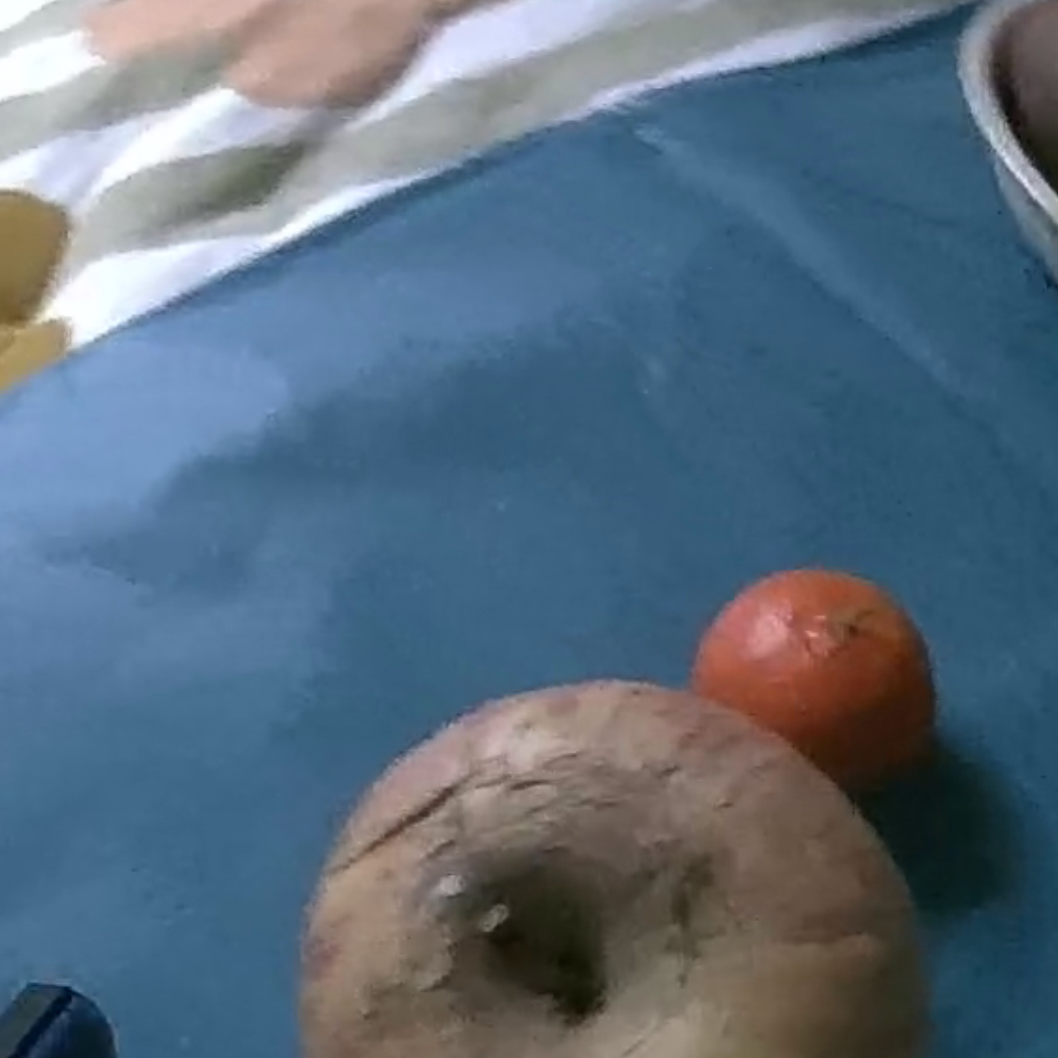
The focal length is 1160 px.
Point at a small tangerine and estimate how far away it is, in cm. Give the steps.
Pixel: (817, 671)
Edge pixels: (730, 603), (932, 733)
Span in pixels = √((932 - 730)² + (733 - 603)²) = 240 px
Physical span ≈ 3.6 cm
Distance from the camera = focal length × physical span / span in pixels = 1160 × 3.6 / 240 = 17.4 cm
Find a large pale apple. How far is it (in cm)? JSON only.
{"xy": [610, 996], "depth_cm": 11.0}
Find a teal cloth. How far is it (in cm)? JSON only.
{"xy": [277, 573], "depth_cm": 20.2}
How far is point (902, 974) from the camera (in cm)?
11.5
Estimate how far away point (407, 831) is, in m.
0.120
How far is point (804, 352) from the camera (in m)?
0.234
